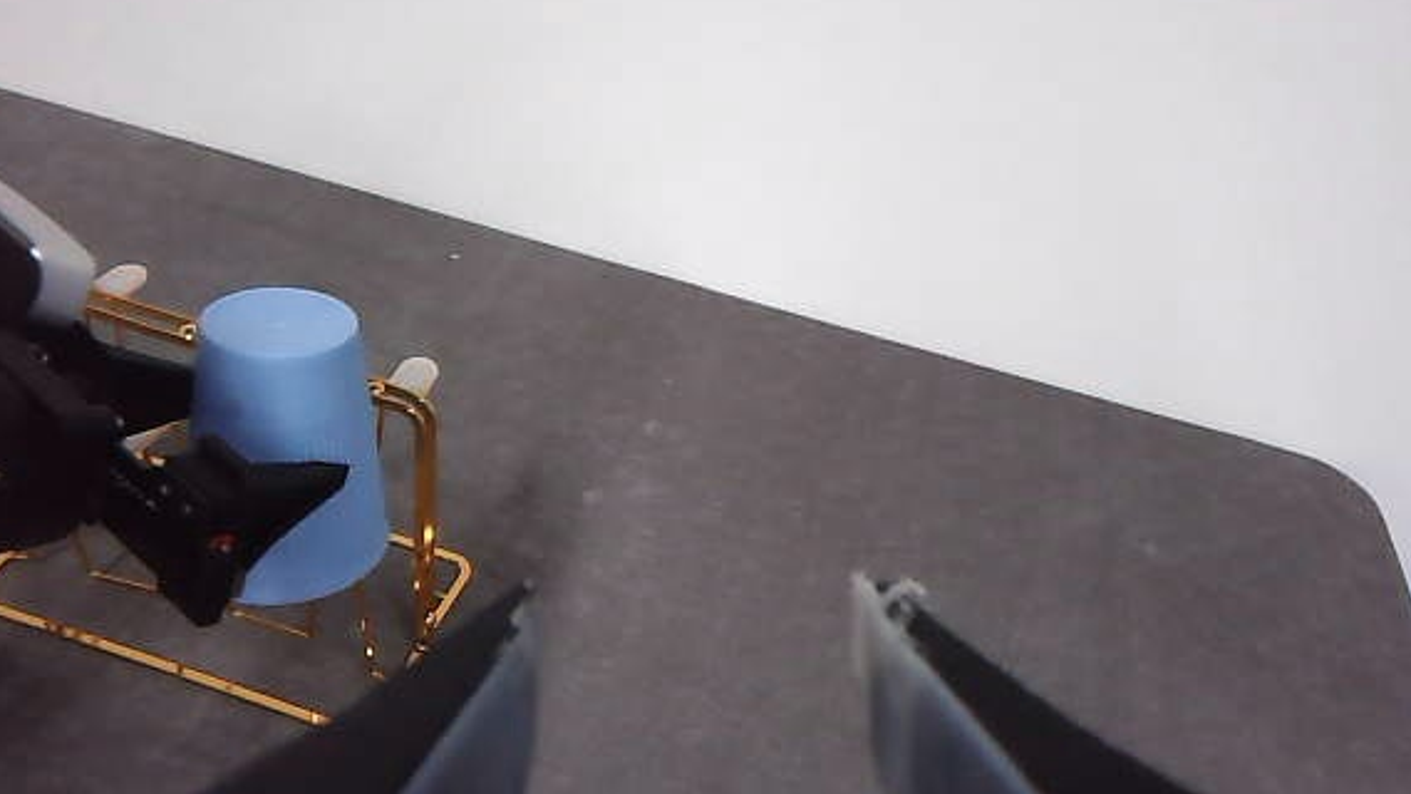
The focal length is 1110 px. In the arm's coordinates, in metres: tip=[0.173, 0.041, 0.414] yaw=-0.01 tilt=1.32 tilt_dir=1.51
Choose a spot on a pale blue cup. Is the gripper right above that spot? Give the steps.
Pale blue cup: at (281, 356)
Where the gripper would land: below the picture
Offset right in the picture ≈ -0.124 m
Offset up in the picture ≈ 0.242 m
Picture right, in the arm's axes = (cos(yaw), sin(yaw)) = (cos(-0.01), sin(-0.01)) = (1.000, -0.010)
Picture up, in the arm's axes = (-sin(yaw), cos(yaw)) = (0.010, 1.000)
Move = offset right × picture right + offset up × picture up = -0.124 × (1.000, -0.010) + 0.242 × (0.010, 1.000) = (-0.122, 0.243) m
Target = tip + move = (0.173, 0.041) + (-0.122, 0.243) = (0.051, 0.284) m
Distance to move = √((-0.122)² + 0.243²) = 0.272 m
Lined up (within 0.02 m)? 0.272 ≥ 0.02, so no
